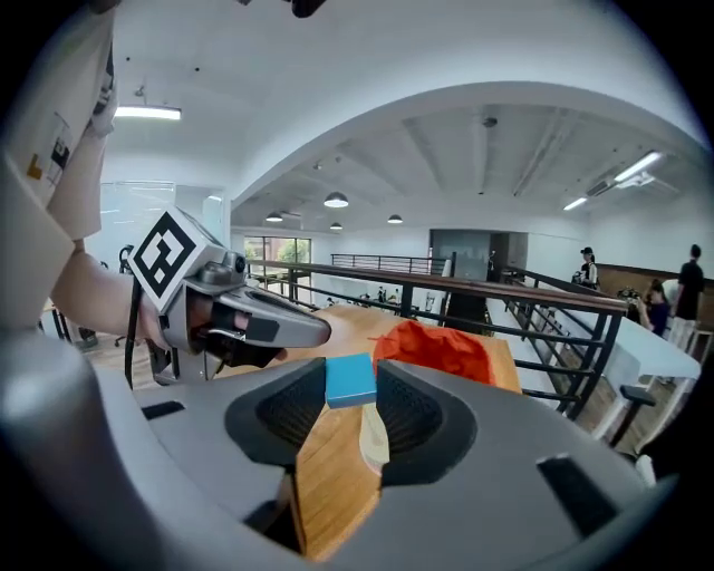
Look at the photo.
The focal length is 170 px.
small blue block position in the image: column 351, row 380
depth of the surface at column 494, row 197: 4.54 m
